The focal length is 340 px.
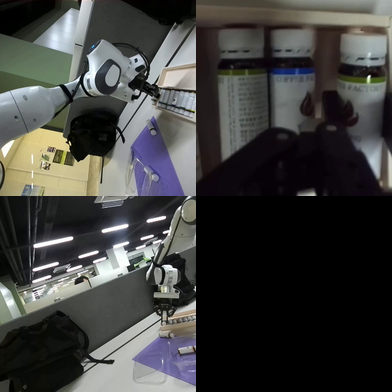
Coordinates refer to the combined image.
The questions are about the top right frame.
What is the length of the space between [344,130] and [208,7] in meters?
0.078

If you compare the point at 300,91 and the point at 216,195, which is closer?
the point at 216,195

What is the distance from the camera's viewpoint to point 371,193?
87mm

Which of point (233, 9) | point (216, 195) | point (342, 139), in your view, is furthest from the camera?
point (233, 9)

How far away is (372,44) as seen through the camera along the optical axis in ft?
0.532

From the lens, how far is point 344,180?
0.301ft

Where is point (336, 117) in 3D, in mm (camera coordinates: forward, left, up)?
(140, -18, -8)

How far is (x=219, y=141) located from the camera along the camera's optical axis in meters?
0.177

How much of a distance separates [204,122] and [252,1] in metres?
0.067

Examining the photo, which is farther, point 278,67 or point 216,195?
point 278,67

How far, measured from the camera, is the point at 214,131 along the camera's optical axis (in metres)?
0.176

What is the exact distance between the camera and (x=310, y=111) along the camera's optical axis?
17.0 centimetres

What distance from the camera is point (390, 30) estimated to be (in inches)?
6.83

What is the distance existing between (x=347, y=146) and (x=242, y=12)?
0.078 meters

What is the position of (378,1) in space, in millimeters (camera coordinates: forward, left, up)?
(201, -51, 59)

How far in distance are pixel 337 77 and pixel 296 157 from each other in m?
0.063

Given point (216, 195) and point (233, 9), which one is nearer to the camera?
point (216, 195)

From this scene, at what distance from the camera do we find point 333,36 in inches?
7.51

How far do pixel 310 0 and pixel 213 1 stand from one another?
0.053 meters

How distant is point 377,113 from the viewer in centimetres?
16.6

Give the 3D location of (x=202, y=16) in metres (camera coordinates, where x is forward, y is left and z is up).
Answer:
(0.146, 0.040, 0.035)

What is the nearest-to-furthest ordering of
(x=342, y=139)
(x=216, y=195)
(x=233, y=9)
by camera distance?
(x=216, y=195) < (x=342, y=139) < (x=233, y=9)
